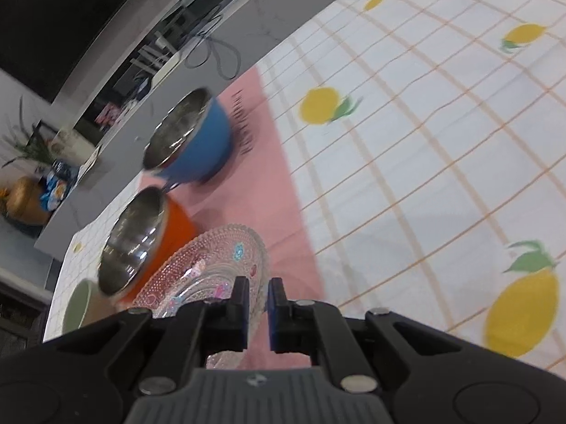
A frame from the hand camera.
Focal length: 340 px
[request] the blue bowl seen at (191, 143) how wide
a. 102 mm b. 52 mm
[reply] a
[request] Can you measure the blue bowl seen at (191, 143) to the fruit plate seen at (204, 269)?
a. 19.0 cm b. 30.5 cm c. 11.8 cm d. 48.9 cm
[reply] a
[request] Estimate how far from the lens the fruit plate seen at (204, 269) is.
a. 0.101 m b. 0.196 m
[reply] b
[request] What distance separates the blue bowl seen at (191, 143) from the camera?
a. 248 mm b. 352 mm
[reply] b
